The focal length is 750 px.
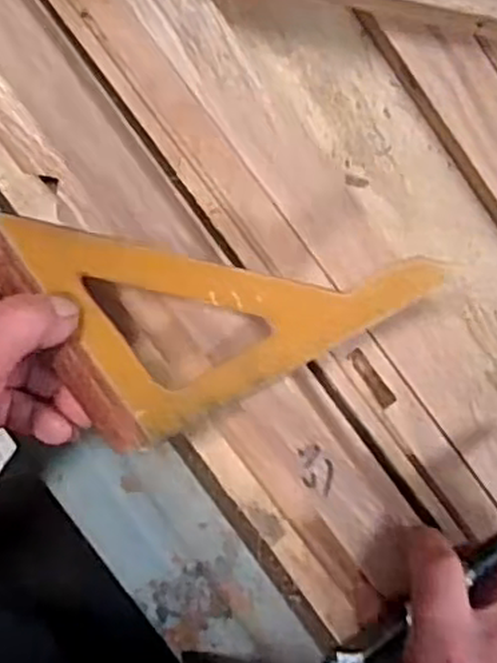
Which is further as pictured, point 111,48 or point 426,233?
point 426,233

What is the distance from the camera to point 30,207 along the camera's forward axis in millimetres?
432

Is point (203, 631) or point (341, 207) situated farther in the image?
point (203, 631)

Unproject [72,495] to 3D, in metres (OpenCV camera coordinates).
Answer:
(-0.107, 0.100, 0.477)

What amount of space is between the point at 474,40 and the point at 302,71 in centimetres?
9.5

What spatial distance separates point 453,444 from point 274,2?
0.261 m

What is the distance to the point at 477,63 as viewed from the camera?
14.29 inches

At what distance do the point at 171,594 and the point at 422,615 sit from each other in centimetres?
20.2

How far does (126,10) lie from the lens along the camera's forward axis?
1.227 feet

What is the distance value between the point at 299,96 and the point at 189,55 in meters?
0.068

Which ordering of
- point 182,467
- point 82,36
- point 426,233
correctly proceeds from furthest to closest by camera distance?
point 182,467
point 426,233
point 82,36

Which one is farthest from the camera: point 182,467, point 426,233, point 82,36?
point 182,467

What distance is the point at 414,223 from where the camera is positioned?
41.8 centimetres

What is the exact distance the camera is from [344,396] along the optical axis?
1.327 feet

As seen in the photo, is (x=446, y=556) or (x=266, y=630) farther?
(x=266, y=630)

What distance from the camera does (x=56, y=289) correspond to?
357mm

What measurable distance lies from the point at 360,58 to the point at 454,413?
202 millimetres

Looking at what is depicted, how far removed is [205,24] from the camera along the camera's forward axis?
0.375 metres

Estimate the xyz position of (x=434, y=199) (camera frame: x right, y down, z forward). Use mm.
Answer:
(105, -75, 416)

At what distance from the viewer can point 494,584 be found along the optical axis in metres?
0.350

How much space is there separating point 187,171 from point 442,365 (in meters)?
0.170

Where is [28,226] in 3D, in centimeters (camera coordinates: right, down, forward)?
(-10.2, -4.9, 35.4)

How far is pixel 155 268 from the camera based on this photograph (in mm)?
346
